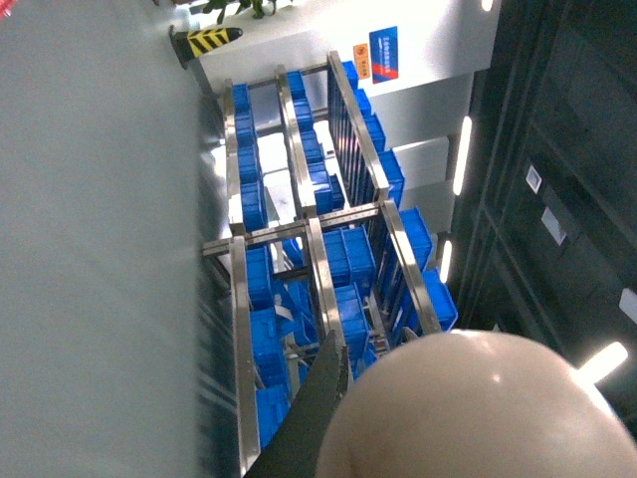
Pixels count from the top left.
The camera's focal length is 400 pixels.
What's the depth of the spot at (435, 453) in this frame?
around 74 mm
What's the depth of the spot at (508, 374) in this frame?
around 84 mm
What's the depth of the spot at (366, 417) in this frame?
around 85 mm
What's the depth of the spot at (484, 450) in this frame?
around 73 mm
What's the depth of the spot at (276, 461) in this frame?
around 80 mm
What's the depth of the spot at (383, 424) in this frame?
around 82 mm
